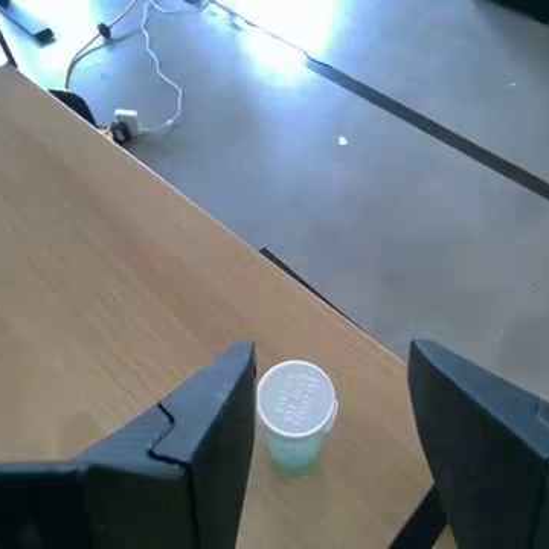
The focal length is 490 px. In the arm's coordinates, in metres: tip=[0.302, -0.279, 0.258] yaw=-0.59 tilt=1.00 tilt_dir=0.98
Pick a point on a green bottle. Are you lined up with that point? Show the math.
Green bottle: at (295, 412)
Spot straight below the gripper: (319, 488)
Offset right in the image ≈ -0.011 m
Offset up in the image ≈ 0.009 m
Image right, in the arm's axes = (cos(yaw), sin(yaw)) = (cos(-0.59), sin(-0.59)) = (0.831, -0.556)
Image up, in the arm's axes = (-sin(yaw), cos(yaw)) = (0.556, 0.831)
Move = offset right * image right + offset up * image up = -0.011 * (0.831, -0.556) + 0.009 * (0.556, 0.831) = (-0.004, 0.014) m
New position = tip + move = (0.302, -0.279) + (-0.004, 0.014) = (0.298, -0.265) m
Length of the move = sqrt((-0.004)^2 + 0.014^2) = 0.015 m
Lined up (within 0.02 m)? 0.015 < 0.02, so yes
